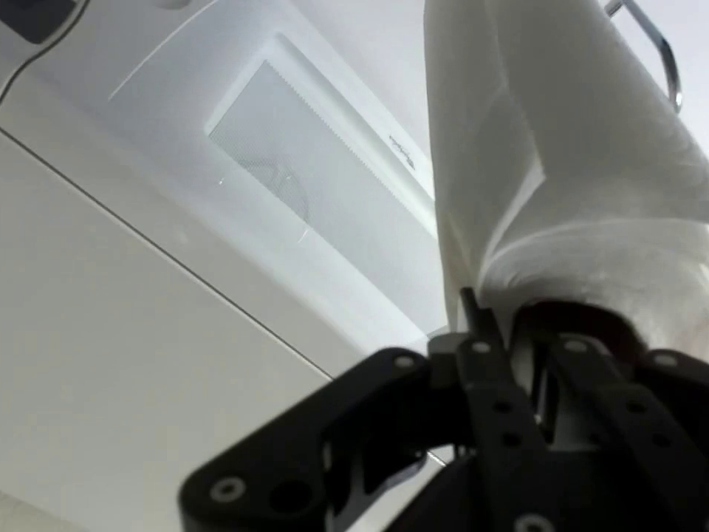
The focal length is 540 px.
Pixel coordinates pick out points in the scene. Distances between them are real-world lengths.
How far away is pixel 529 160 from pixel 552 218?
0.024 meters

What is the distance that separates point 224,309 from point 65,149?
0.365 feet

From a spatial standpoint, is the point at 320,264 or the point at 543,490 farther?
the point at 320,264

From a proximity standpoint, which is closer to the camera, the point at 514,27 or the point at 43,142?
the point at 514,27

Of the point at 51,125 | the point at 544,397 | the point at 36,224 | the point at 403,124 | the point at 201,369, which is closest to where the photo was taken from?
the point at 544,397

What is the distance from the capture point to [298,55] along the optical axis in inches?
17.36

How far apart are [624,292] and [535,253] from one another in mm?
27

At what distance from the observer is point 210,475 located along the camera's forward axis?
0.290 ft

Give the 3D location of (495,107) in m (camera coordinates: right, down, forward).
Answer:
(0.047, -0.053, 0.179)

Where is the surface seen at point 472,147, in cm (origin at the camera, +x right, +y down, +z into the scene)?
(4.0, -4.0, 18.2)

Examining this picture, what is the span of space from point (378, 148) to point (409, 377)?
392 millimetres

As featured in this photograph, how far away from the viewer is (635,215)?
13.0cm

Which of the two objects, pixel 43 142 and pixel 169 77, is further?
pixel 169 77

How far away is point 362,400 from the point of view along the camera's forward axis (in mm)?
106

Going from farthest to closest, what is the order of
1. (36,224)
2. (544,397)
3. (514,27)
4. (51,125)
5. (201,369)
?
(201,369)
(36,224)
(51,125)
(514,27)
(544,397)

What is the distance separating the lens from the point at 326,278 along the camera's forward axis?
318mm

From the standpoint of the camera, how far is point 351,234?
403mm

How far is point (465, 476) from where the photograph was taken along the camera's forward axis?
0.087 metres

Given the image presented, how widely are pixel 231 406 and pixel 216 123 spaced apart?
18.7 cm

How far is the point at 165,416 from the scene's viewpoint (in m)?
0.391

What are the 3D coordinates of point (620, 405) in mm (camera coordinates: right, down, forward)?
(48, 25, 95)

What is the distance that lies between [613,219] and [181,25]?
0.292 metres

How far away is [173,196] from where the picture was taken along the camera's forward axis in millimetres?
267
